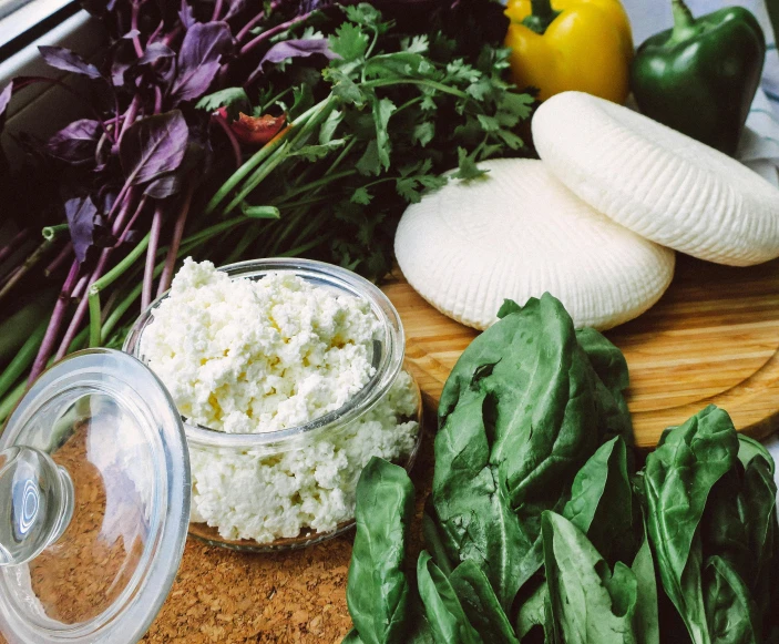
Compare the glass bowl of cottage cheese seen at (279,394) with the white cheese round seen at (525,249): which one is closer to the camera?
The glass bowl of cottage cheese is nearer the lens.
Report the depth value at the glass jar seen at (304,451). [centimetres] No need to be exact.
Approximately 41 centimetres.
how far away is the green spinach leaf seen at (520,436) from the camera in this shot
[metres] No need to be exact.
I'd estimate 0.39 metres.
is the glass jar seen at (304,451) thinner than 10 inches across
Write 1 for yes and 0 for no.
1
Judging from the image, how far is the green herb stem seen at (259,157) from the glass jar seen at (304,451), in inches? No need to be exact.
Just about 6 inches.
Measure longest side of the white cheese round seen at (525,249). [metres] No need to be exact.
0.14 metres, roughly.
